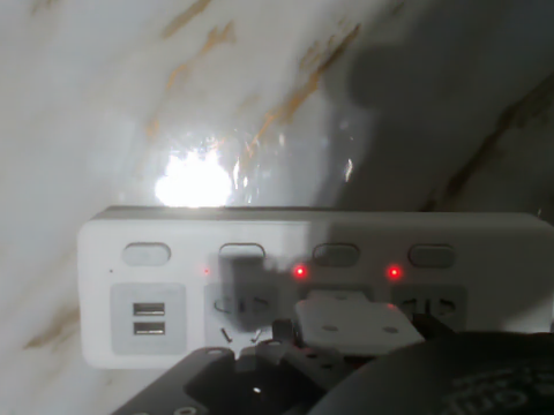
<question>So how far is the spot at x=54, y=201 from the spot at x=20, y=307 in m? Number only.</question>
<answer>0.057</answer>
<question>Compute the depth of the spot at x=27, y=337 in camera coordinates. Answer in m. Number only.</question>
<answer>0.263</answer>
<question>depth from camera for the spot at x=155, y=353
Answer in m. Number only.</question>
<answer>0.227</answer>
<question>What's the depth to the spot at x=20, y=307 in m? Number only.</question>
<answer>0.261</answer>
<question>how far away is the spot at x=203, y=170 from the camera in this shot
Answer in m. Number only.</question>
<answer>0.255</answer>
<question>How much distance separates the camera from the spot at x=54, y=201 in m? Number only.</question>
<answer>0.255</answer>
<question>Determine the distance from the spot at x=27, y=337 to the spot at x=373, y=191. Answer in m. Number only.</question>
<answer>0.189</answer>
